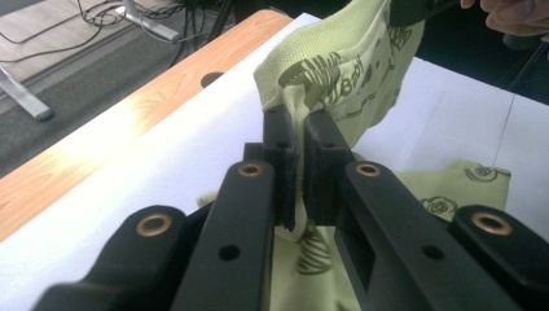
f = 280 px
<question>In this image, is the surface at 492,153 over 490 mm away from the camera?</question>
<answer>No.</answer>
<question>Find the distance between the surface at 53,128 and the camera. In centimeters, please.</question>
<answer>Estimated at 118.0 cm.</answer>
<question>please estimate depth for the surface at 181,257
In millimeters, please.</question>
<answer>Looks like 61 mm.</answer>
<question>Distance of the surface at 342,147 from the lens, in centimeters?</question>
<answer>Approximately 8.8 cm.</answer>
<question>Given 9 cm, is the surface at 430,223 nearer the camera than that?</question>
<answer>Yes.</answer>
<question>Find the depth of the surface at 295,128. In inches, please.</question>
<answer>The camera is 4.4 in from the surface at 295,128.</answer>
